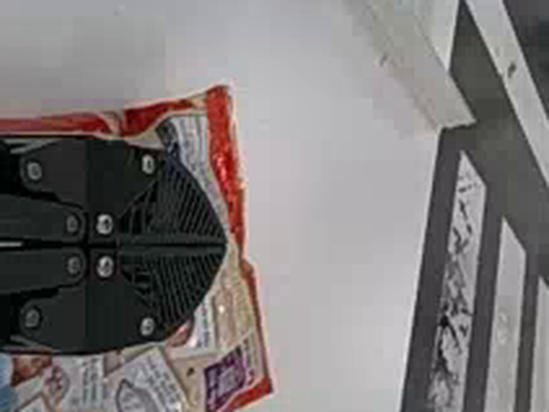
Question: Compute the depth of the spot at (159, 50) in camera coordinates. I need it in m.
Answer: 0.335 m

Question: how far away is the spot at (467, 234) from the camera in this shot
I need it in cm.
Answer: 272.9 cm

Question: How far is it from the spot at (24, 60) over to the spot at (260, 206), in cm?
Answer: 16.1 cm

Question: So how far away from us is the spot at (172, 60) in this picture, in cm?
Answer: 34.2 cm

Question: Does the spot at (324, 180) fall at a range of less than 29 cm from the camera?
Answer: No

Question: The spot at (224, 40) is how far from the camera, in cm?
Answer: 37.6 cm

